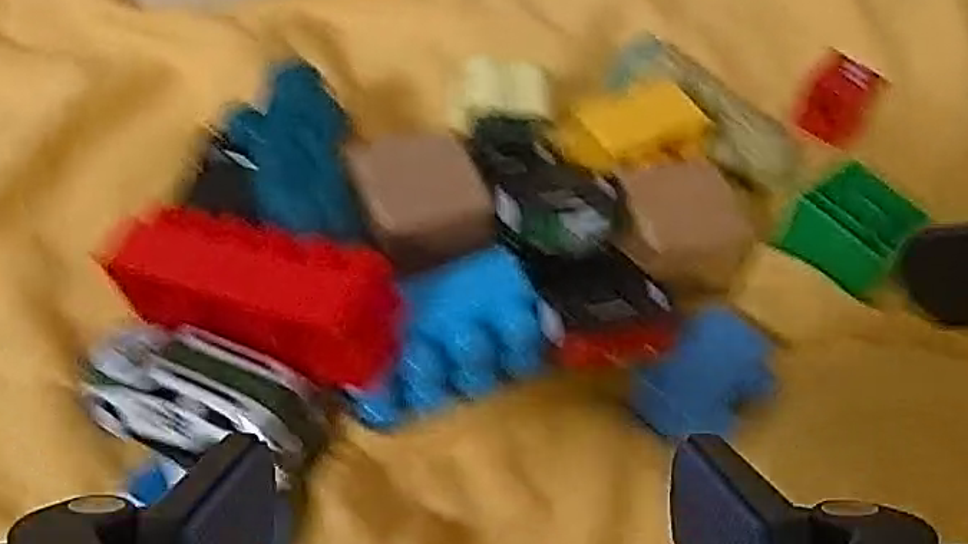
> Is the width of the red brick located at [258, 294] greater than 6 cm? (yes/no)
no
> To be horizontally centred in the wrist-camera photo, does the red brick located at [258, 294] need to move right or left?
right
